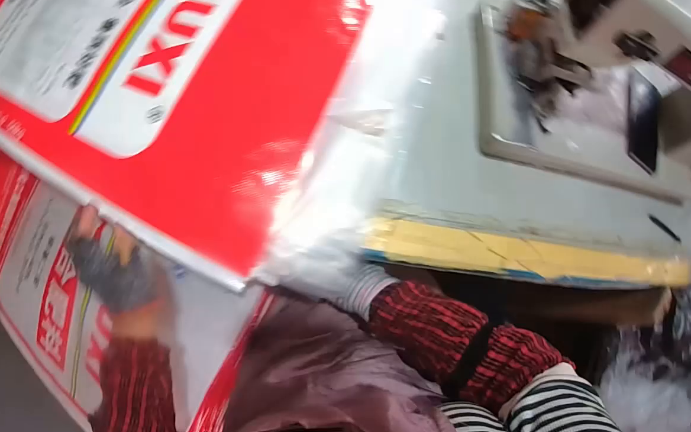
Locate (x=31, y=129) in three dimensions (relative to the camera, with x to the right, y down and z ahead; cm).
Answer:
(-47.8, -12.6, 39.1)

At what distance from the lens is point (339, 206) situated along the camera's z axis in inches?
17.21

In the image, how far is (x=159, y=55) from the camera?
1.408ft

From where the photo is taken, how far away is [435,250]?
438 millimetres

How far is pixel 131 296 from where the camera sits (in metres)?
0.317

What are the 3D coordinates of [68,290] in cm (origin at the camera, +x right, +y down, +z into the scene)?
(-53.1, 16.3, 55.1)

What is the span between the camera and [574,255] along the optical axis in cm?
44.7

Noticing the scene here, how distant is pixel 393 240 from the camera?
43.7cm

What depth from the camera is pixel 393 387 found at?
39.8 cm

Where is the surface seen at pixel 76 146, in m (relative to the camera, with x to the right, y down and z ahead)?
(-0.391, -0.096, 0.418)

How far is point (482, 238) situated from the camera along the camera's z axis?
440 millimetres

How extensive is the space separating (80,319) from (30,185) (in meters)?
0.487

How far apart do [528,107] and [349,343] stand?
0.391 meters

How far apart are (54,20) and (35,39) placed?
0.051 m

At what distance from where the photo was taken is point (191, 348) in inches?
18.89

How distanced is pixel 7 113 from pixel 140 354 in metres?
0.475

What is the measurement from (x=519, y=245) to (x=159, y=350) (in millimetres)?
451

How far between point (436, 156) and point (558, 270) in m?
0.244
